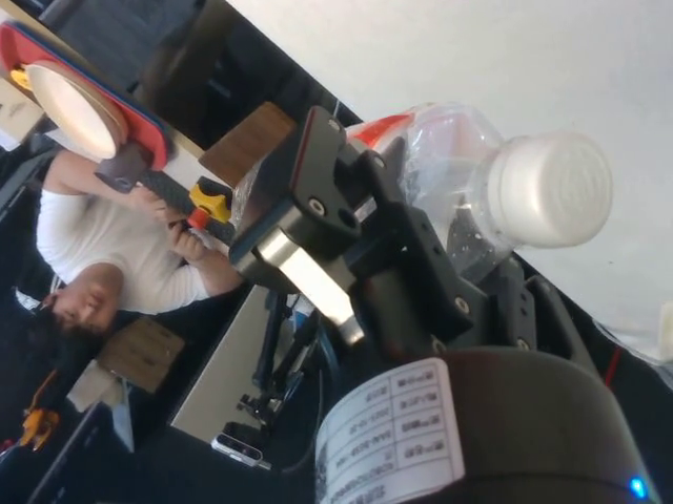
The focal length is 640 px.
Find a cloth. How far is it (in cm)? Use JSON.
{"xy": [85, 231], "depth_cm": 191.9}
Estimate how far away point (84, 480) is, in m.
3.975
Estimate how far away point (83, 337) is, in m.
1.901
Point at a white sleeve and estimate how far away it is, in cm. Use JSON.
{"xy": [61, 210], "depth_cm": 185.9}
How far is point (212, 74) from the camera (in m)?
1.930
